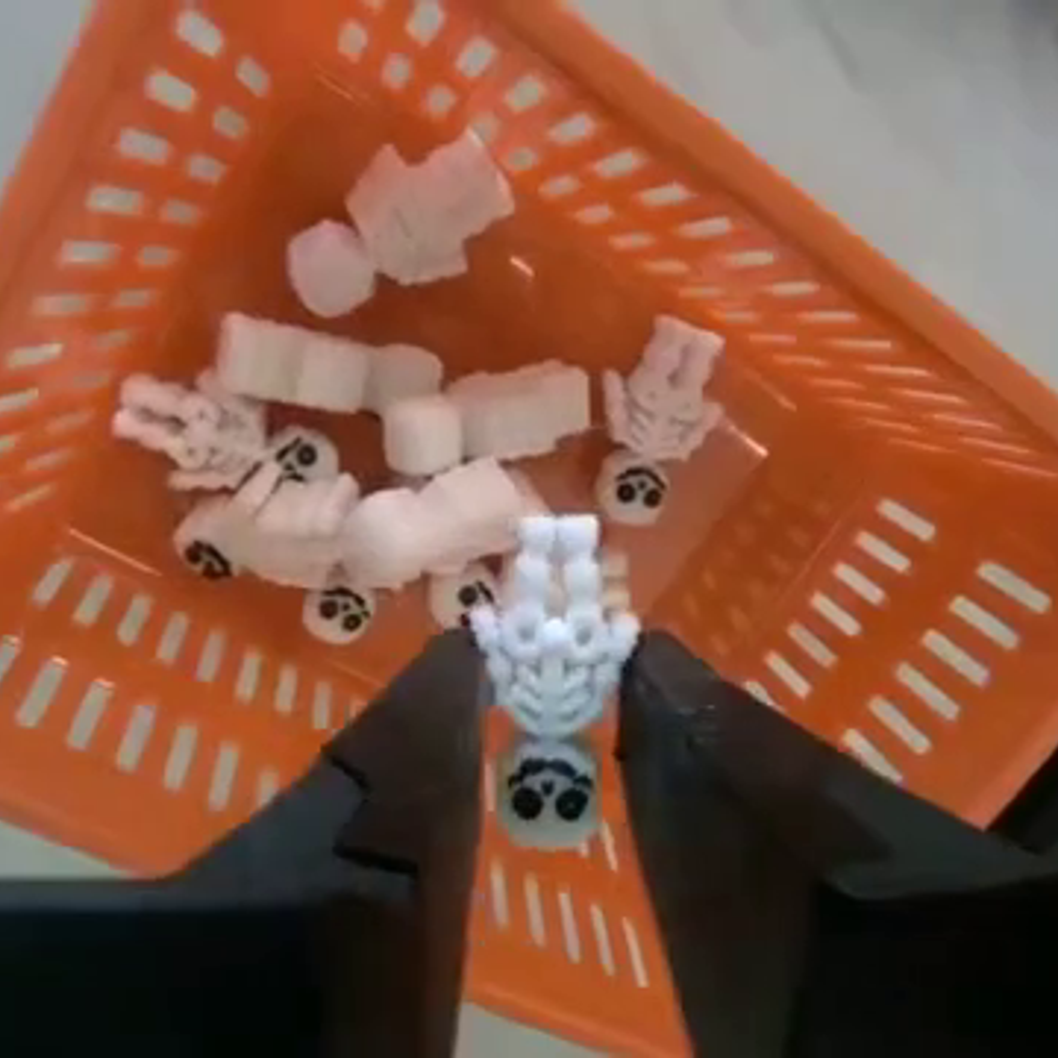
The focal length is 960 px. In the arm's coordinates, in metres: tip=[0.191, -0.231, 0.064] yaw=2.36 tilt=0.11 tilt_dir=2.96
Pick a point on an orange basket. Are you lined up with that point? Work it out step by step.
Orange basket: pixel (927, 601)
Where the gripper would land: (571, 690)
Offset right in the image ~ 0.069 m
Offset up in the image ~ -0.009 m (as if seen from straight overhead; perspective puts the point's pixel above the landing spot)
Image right, in the arm's axes = (cos(yaw), sin(yaw)) = (cos(2.36), sin(2.36)) = (-0.710, 0.704)
Image up, in the arm's axes = (-sin(yaw), cos(yaw)) = (-0.704, -0.710)
Move = offset right * image right + offset up * image up = 0.069 * (-0.710, 0.704) + (-0.009) * (-0.704, -0.710) = (-0.043, 0.055) m
Goal = tip + move = (0.191, -0.231) + (-0.043, 0.055) = (0.148, -0.176) m
Length of the move = sqrt((-0.043)**2 + 0.055**2) = 0.070 m
Lined up (within 0.02 m)? 0.070 >= 0.02, so no
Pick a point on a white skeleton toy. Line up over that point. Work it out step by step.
White skeleton toy: pixel (548, 662)
Where the gripper would land: (571, 690)
Offset right in the image ~ -0.004 m
Offset up in the image ~ 0.006 m
Image right, in the arm's axes = (cos(yaw), sin(yaw)) = (cos(2.36), sin(2.36)) = (-0.710, 0.704)
Image up, in the arm's axes = (-sin(yaw), cos(yaw)) = (-0.704, -0.710)
Move = offset right * image right + offset up * image up = -0.004 * (-0.710, 0.704) + 0.006 * (-0.704, -0.710) = (-0.001, -0.007) m
Goal = tip + move = (0.191, -0.231) + (-0.001, -0.007) = (0.190, -0.238) m
Length of the move = sqrt((-0.001)**2 + (-0.007)**2) = 0.007 m
Lined up before the move (within 0.02 m)? 0.007 < 0.02, so yes
